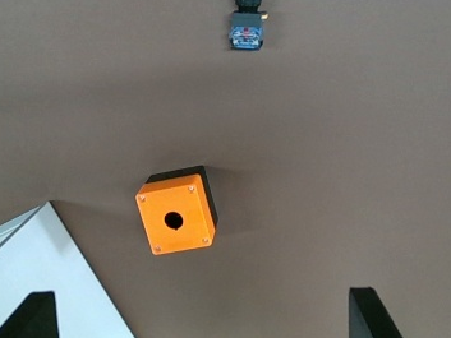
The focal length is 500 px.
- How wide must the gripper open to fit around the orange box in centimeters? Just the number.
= 8.1
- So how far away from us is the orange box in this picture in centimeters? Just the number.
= 55.4
